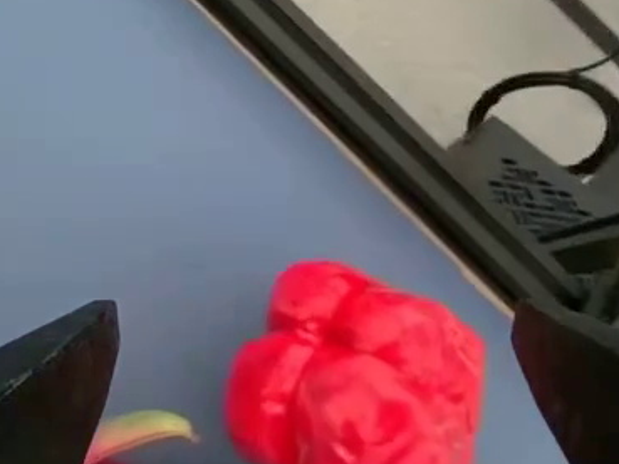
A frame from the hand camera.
### The surface at (131, 255) and the lumpy red fruit at (361, 384): which of them is farther from the lens?
(A) the lumpy red fruit at (361, 384)
(B) the surface at (131, 255)
(B)

### I'd like the distance from the camera to the surface at (291, 374).
(A) 12 in
(B) 5 in
(B)

### If I'm looking through this camera, how far away is the surface at (566, 17)?
(A) 35 in
(B) 57 in
(B)

### Order the surface at (171, 134) and the surface at (577, 337) by distance to the camera: which is closest?
(A) the surface at (171, 134)
(B) the surface at (577, 337)
(B)

